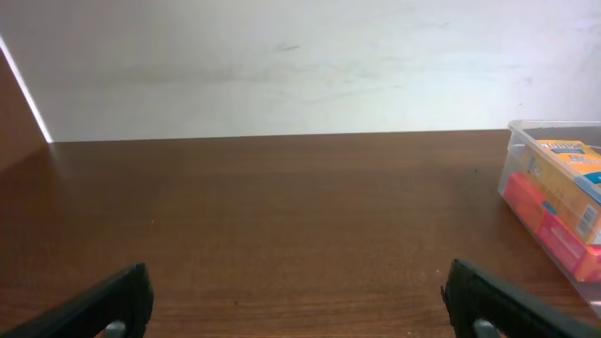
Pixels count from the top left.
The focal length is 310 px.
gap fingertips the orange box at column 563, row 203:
13.3 inches
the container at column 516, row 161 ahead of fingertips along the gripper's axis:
10.9 inches
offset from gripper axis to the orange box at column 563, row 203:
right by 10.4 inches, then down by 3.6 inches
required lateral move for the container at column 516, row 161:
right
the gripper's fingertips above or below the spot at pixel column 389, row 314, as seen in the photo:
above
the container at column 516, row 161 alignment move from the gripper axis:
right by 10.7 inches, then down by 3.4 inches
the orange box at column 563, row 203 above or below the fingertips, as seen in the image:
above
